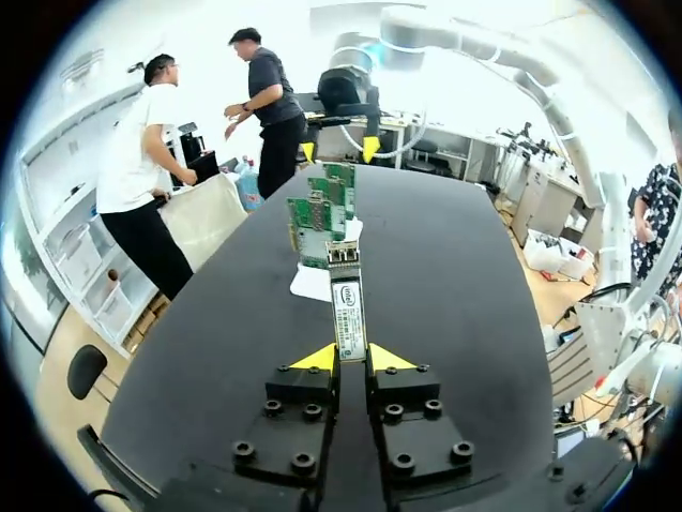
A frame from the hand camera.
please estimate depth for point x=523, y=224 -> 1.580 m
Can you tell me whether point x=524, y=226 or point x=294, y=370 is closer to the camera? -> point x=294, y=370
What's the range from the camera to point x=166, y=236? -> 0.749 m
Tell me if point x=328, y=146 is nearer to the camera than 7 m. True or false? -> true
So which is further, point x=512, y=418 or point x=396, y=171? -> point x=396, y=171
